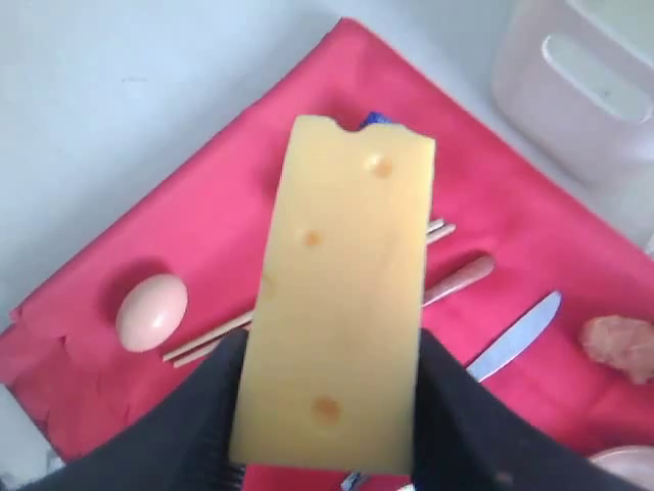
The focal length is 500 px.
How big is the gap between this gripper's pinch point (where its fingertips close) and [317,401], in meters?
0.031

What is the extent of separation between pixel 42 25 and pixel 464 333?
1.526 ft

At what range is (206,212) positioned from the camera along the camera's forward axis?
400 mm

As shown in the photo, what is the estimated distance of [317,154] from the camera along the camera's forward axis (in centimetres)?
10.7

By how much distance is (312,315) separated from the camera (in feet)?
0.309

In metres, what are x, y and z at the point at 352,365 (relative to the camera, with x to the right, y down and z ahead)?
(0.005, 0.025, 0.091)

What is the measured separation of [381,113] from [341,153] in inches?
12.99

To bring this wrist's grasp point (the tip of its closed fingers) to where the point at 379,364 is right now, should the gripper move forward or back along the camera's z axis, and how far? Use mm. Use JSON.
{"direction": "back", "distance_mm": 28}

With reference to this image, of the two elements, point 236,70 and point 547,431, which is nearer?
point 547,431

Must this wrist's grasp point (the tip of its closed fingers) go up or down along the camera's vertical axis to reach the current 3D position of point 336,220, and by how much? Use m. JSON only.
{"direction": "up", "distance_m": 0.035}

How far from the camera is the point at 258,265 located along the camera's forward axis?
0.395 meters

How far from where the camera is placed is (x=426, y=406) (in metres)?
0.092

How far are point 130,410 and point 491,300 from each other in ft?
0.912

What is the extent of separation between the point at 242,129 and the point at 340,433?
0.349m

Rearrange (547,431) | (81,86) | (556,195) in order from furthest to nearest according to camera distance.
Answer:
(81,86), (556,195), (547,431)

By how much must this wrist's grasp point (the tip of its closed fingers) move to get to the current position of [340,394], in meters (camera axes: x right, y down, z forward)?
(0.001, -0.004, -0.030)

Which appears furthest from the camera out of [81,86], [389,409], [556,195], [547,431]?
[81,86]

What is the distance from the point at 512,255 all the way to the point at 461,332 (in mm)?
74

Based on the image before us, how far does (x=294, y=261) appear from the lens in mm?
98

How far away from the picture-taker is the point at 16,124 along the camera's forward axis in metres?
0.444

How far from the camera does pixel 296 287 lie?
0.315 feet

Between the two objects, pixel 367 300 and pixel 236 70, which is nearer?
pixel 367 300

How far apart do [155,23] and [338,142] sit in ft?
1.421

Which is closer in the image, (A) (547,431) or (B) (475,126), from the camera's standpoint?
(A) (547,431)

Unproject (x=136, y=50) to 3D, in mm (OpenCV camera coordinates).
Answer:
(-172, -160, 465)

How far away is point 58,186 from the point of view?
42.7 centimetres

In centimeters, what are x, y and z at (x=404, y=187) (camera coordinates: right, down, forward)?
(1.7, -0.8, 10.5)
